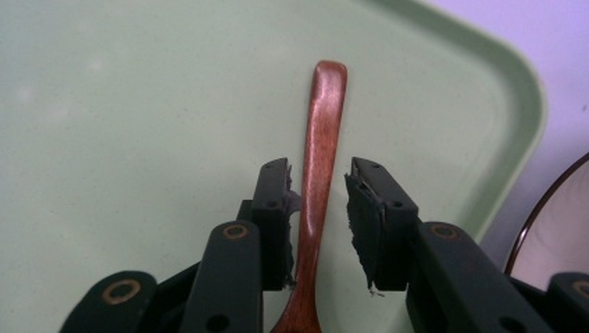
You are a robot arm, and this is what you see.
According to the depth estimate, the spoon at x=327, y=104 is 14.2 centimeters from the camera.
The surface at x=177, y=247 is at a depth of 14.1 centimeters.
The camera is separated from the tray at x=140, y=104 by 15.6 centimeters.
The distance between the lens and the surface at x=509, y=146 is 13.1 centimeters.
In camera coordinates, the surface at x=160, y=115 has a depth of 15.4 centimeters.
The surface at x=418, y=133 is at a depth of 13.9 centimeters.
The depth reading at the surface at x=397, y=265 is 7.3 centimeters.
